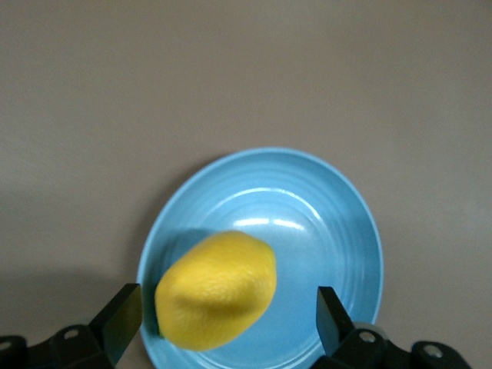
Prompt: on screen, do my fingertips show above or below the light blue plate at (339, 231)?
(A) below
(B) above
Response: (A)

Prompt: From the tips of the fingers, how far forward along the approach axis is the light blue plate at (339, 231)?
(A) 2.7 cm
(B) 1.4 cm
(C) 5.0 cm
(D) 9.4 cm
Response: (D)

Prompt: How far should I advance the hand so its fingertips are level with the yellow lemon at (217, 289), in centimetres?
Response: 0.5 cm.

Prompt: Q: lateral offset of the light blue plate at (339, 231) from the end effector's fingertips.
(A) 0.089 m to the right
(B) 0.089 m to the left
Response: (A)

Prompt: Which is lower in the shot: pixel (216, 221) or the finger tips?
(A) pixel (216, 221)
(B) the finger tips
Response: (B)

